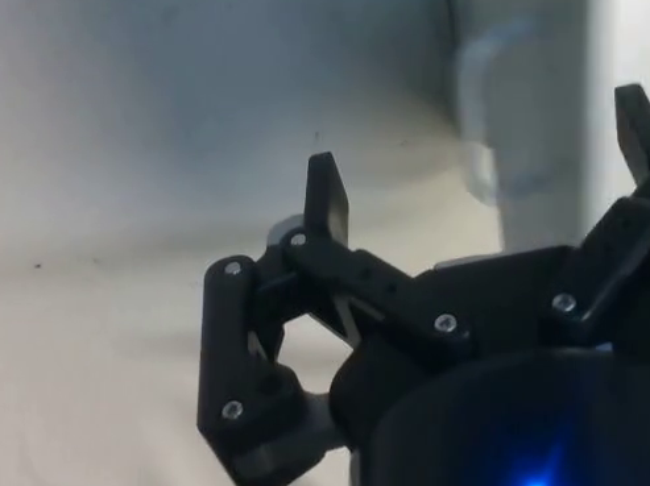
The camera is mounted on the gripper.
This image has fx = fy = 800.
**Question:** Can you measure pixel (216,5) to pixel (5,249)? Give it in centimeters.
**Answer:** 19

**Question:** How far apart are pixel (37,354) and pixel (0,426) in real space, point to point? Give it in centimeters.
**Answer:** 5

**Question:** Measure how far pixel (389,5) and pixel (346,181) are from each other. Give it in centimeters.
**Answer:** 12

